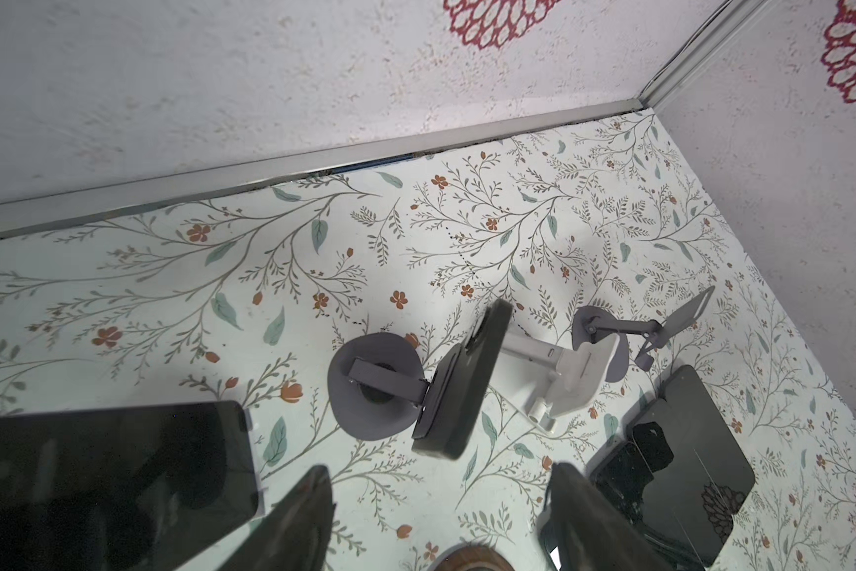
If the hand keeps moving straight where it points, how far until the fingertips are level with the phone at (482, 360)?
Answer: Roughly 5.2 cm ahead of the tips.
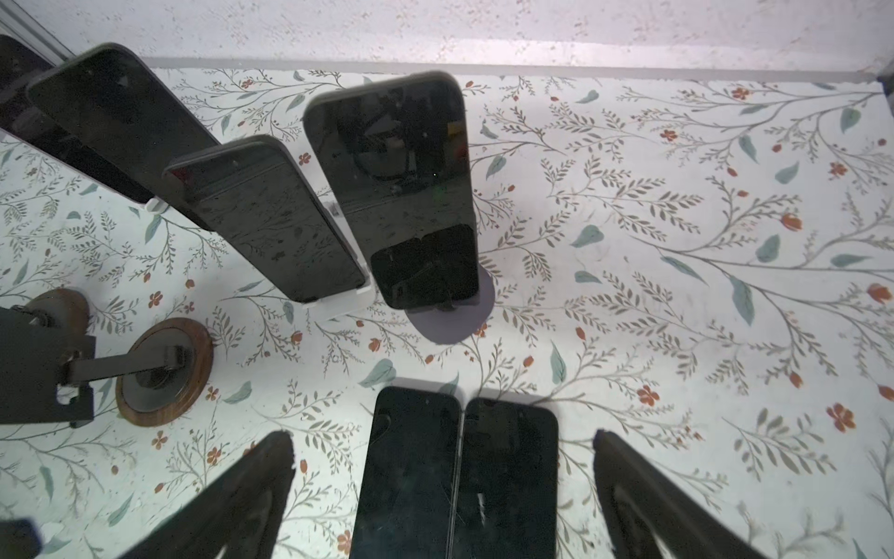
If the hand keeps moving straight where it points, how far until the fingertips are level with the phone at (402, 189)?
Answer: Roughly 10.1 cm ahead of the tips.
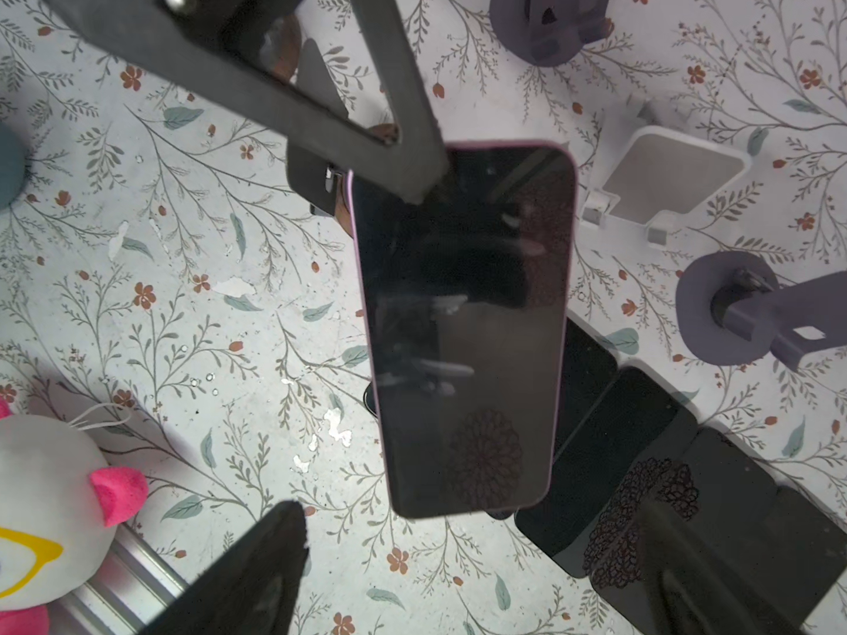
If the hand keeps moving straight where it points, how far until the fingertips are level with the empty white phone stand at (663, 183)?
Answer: Roughly 18.6 cm ahead of the tips.
